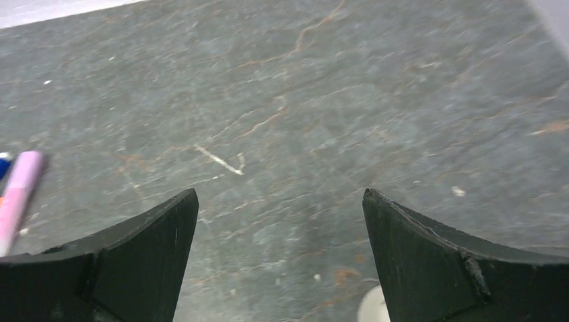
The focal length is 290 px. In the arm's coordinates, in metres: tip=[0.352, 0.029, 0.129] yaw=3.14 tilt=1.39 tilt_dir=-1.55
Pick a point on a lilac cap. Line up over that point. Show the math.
Lilac cap: at (28, 167)
Spot straight below the gripper: (302, 246)
Offset right in the image ≈ -0.303 m
Offset up in the image ≈ 0.094 m
Image right, in the arm's axes = (cos(yaw), sin(yaw)) = (cos(3.14), sin(3.14)) = (-1.000, 0.002)
Image up, in the arm's axes = (-sin(yaw), cos(yaw)) = (-0.002, -1.000)
Move = offset right × image right + offset up × image up = -0.303 × (-1.000, 0.002) + 0.094 × (-0.002, -1.000) = (0.303, -0.095) m
New position = tip + move = (0.352, 0.029) + (0.303, -0.095) = (0.655, -0.066) m
Distance to move = √(0.303² + (-0.095)²) = 0.318 m
Lined up before the move (within 0.02 m)? 0.318 ≥ 0.02, so no
